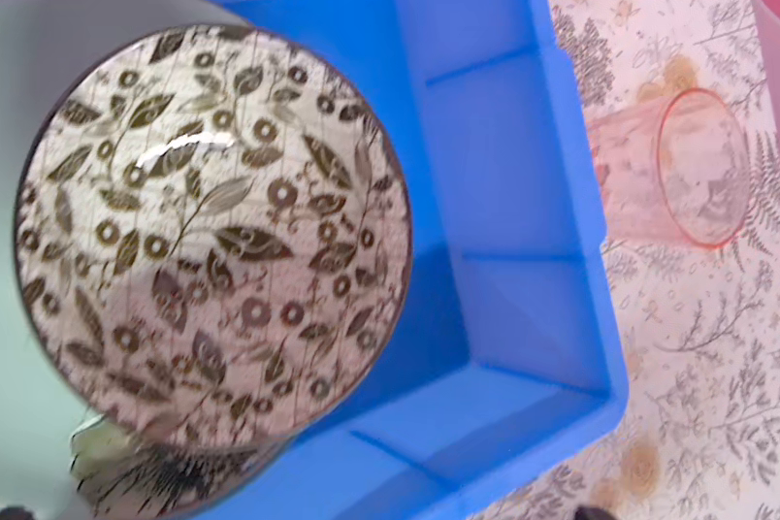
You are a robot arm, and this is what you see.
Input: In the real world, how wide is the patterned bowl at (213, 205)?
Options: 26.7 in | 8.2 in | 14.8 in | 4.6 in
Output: 4.6 in
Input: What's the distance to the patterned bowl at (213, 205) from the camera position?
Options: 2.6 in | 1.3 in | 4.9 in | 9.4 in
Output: 9.4 in
